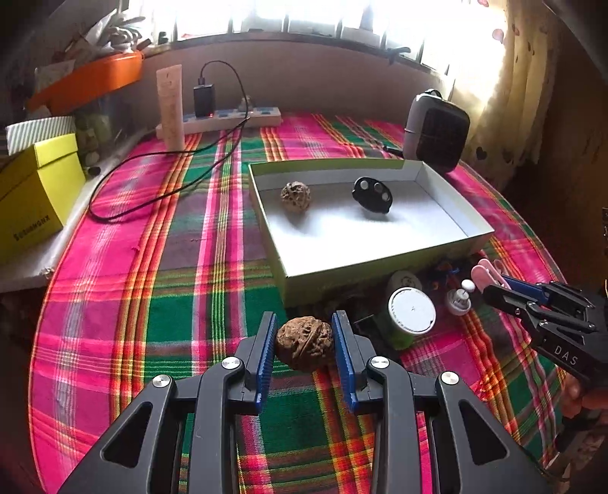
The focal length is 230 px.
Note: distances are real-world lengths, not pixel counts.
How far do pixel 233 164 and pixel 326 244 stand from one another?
0.177 meters

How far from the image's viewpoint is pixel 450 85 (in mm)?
494

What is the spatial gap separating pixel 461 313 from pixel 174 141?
0.426 metres

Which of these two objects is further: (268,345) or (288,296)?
(288,296)

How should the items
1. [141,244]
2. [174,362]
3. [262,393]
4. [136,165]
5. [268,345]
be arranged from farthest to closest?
[136,165]
[141,244]
[174,362]
[268,345]
[262,393]

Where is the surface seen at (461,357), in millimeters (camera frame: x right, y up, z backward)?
(125, -79, -143)

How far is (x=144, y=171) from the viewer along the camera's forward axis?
27.0 cm

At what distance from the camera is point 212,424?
47mm

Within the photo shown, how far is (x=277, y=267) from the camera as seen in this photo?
152 mm

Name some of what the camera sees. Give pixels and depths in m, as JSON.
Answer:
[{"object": "brown walnut", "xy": [304, 341], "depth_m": 0.101}, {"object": "clip", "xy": [484, 267], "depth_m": 0.165}]

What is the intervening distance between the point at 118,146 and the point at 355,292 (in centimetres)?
54.1

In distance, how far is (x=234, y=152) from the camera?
0.314m

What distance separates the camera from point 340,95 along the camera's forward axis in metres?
0.522

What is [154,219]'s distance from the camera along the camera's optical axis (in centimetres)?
20.8

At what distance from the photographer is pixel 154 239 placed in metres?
0.190

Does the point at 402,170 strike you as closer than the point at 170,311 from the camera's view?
No

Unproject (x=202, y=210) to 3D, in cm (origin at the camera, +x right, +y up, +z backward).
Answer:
(-10.4, 4.9, -22.1)

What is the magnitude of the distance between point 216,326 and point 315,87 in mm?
612
